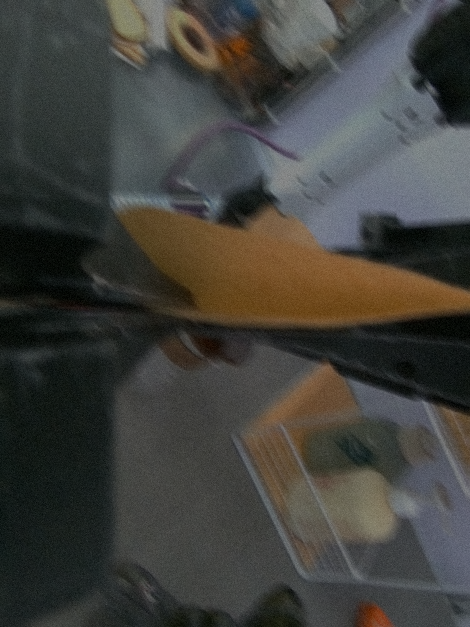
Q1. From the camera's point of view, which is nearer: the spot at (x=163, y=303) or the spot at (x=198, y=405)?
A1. the spot at (x=163, y=303)

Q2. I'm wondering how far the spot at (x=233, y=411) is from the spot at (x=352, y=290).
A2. 46.4cm

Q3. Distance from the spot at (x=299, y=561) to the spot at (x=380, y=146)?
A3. 49.9cm

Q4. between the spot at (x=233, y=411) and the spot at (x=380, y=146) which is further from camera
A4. the spot at (x=233, y=411)

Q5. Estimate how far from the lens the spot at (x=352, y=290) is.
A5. 10.4cm

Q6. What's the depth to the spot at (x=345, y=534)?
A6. 48.2cm

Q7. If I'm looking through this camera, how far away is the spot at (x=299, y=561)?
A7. 52.7cm

